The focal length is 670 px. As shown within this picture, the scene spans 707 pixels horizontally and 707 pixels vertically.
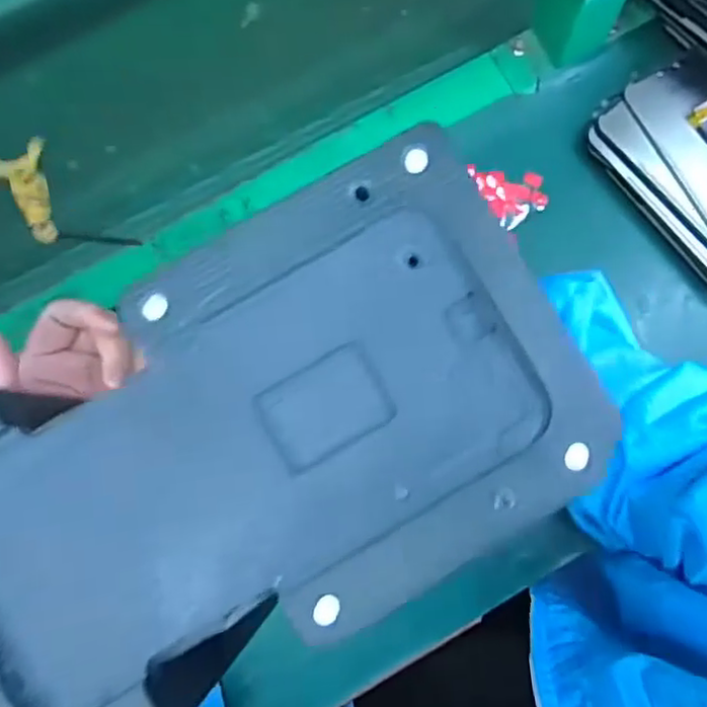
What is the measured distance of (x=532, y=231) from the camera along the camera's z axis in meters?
0.499

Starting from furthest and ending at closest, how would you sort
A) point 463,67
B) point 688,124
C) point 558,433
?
point 463,67
point 688,124
point 558,433

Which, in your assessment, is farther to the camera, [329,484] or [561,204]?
[561,204]

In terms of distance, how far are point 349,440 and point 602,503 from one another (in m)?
0.258

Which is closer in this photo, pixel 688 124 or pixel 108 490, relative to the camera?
pixel 108 490

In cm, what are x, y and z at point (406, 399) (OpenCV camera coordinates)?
(1.6, 1.3, 18.7)

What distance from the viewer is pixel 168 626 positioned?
18.6 cm

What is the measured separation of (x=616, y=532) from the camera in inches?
15.02

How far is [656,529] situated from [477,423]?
21.9 centimetres

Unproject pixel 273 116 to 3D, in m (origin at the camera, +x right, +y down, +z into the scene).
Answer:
(-0.056, -0.175, 0.512)

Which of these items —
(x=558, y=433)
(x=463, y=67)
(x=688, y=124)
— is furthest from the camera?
(x=463, y=67)

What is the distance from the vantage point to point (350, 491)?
0.185 metres

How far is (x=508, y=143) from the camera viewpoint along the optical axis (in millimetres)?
492

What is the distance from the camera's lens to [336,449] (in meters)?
0.187

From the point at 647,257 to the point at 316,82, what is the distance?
10.98 inches

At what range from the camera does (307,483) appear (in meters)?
0.186

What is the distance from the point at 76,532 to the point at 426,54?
1.446 feet

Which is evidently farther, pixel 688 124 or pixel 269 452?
pixel 688 124

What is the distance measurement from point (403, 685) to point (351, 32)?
50.4 cm

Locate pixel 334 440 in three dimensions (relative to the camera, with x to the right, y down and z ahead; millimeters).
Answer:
(-4, 24, 188)

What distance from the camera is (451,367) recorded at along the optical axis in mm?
187

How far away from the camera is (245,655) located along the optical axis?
0.459 metres
